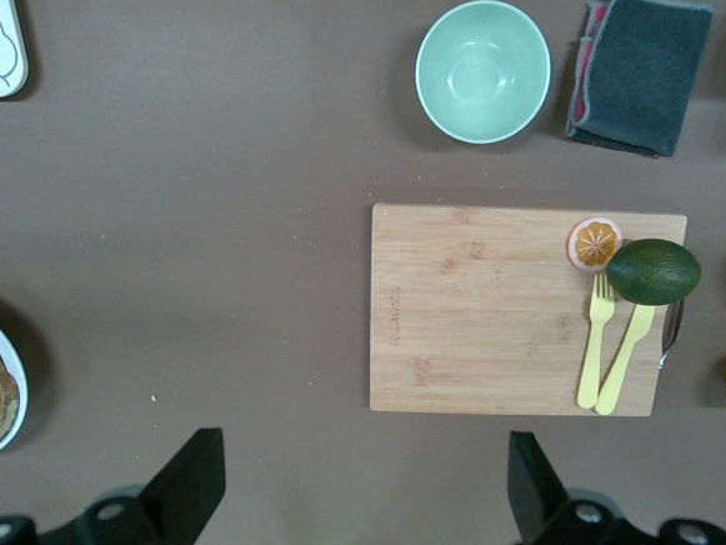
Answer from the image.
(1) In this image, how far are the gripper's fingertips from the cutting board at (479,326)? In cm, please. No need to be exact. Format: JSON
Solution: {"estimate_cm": 38}
